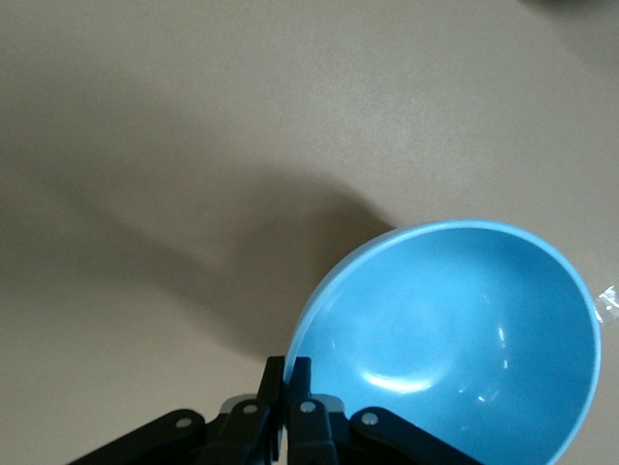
From where the picture was taken, the blue bowl at (x=454, y=339) is about 19.1 cm away.
In camera coordinates, the spot at (x=1, y=235) has a depth of 22.4 cm.
The spot at (x=473, y=245) has a depth from the camera of 16.7 cm.
The camera sees the spot at (x=533, y=114) at a depth of 24.7 cm.
distance from the spot at (x=232, y=115) to the blue bowl at (x=454, y=339) is roughly 17.6 cm
From the lens, the spot at (x=317, y=32) is about 21.7 cm away.
Seen from the camera, the spot at (x=342, y=192) lies at a depth of 24.6 cm.
